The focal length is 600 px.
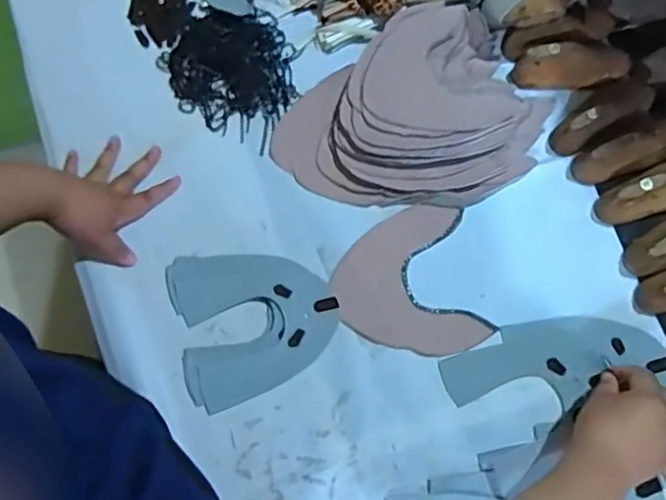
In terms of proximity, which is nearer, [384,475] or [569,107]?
[384,475]

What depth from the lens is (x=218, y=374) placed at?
64.6 cm

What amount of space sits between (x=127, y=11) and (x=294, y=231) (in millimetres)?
360

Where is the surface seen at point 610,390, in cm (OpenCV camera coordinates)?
(27.0, 13.7, 59.6)

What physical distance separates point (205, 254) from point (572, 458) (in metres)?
0.421

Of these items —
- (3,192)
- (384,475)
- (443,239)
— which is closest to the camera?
(3,192)

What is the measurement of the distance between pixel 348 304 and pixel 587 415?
0.258 metres

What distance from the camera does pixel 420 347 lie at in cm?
66.1

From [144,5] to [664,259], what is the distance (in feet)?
2.238

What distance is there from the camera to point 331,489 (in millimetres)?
619

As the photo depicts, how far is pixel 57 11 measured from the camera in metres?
0.755

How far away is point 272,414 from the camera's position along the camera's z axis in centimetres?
63.6

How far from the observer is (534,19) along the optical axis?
2.233ft

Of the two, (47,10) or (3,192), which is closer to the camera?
(3,192)

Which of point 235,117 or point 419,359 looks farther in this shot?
point 235,117

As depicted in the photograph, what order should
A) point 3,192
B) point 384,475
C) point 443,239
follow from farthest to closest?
1. point 443,239
2. point 384,475
3. point 3,192

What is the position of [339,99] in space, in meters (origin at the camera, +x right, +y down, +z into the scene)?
(0.008, -0.177, 0.713)

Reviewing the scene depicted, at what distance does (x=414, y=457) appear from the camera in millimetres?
630

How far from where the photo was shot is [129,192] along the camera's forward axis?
67.6cm

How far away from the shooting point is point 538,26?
70.4 cm

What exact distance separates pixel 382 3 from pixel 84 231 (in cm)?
43.5

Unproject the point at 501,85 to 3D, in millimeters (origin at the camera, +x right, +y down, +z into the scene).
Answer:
(199, -195, 723)

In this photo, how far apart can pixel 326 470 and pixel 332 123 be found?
1.267 feet
